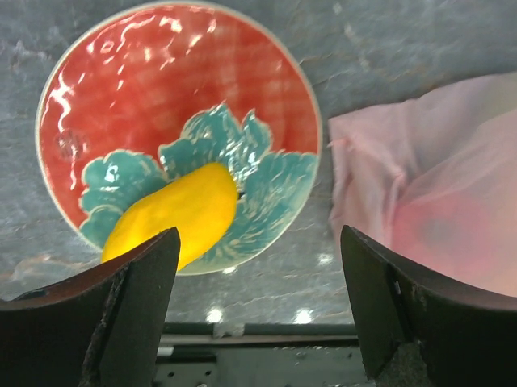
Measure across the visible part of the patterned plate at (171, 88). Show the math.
Actual span ≈ 21.4 cm
Opposite edges: (42, 92), (315, 174)
Span in the image = √((315 - 42)² + (174 - 92)²) = 285 px
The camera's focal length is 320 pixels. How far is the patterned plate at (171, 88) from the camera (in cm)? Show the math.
Depth = focal length × actual span / span in the image = 320 × 21.4 / 285 = 24.0 cm
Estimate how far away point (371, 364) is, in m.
0.107
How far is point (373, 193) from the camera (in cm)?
31.3
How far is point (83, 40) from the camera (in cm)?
20.4
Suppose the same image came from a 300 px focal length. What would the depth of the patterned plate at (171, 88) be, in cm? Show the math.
Depth = focal length × actual span / span in the image = 300 × 21.4 / 285 = 22.5 cm
